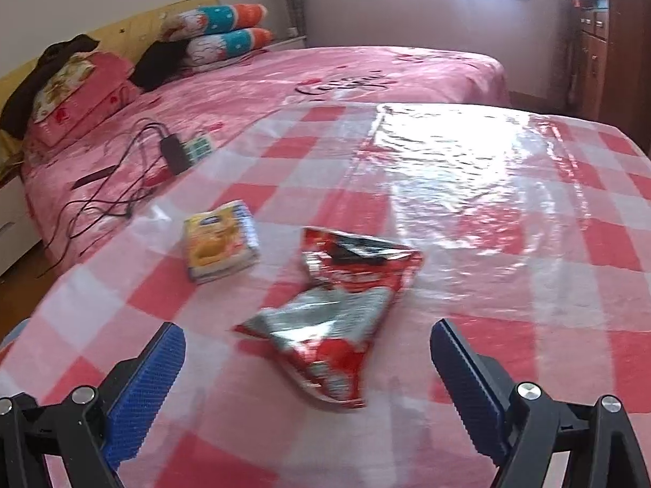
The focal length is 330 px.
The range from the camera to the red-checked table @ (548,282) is 17.2 centimeters.
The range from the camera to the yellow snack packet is 23.2 centimeters.
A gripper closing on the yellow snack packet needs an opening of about 5.8 centimeters.
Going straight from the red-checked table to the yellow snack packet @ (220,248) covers 22.9 centimeters.
